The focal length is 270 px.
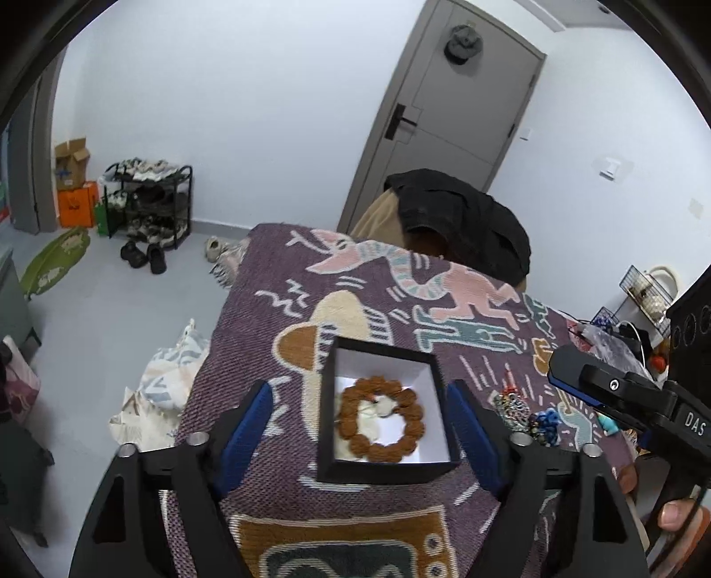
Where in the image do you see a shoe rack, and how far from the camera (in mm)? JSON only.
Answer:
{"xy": [147, 205], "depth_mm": 1192}

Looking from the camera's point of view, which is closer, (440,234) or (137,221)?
(440,234)

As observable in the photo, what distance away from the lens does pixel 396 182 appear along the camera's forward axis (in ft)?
2.18

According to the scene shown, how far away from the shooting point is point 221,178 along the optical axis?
139.5 centimetres

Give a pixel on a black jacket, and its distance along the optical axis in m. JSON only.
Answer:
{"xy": [462, 222], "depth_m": 0.699}

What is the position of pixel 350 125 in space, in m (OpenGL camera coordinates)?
(-0.040, 1.043, -1.304)

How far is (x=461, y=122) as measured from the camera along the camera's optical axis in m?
1.30

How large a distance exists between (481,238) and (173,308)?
4.390 ft

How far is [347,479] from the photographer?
0.601ft

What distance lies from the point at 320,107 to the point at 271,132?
311 millimetres

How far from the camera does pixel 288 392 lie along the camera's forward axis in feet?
0.80

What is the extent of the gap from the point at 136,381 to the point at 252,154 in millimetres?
1341

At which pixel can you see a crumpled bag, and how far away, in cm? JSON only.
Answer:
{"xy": [165, 383], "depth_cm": 33.8}

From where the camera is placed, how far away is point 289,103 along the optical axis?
1.17m

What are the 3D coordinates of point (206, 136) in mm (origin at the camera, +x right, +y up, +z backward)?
(-894, 1018, -1194)

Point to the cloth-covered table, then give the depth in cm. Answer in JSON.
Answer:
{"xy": [378, 285], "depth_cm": 43.2}

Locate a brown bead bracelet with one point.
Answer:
[379,420]

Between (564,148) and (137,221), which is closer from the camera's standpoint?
(564,148)

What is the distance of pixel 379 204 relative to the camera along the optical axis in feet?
2.29

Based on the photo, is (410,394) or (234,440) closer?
(234,440)

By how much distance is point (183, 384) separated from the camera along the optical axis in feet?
1.14

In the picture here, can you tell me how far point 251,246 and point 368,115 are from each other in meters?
1.36
